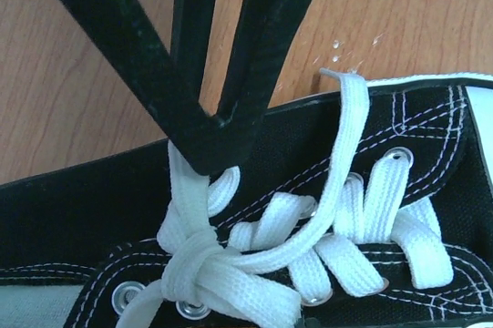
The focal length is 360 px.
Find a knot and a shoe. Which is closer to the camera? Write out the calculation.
Knot: pixel (180, 271), depth ≈ 8.4 cm
Shoe: pixel (412, 204), depth ≈ 10.6 cm
Comparison: 8.4 < 10.6
Closer: knot
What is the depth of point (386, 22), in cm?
15.2
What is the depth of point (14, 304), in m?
0.118
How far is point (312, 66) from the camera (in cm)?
15.4
